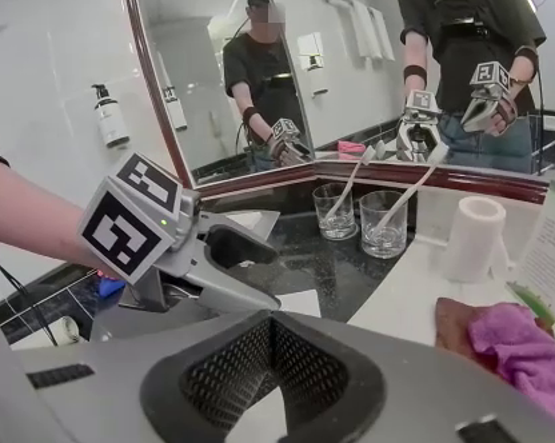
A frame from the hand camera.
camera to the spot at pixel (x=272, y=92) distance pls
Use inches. 15.8
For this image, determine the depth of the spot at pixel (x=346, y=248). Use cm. 36.9
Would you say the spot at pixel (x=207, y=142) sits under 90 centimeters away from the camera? yes
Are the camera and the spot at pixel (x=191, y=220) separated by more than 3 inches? yes
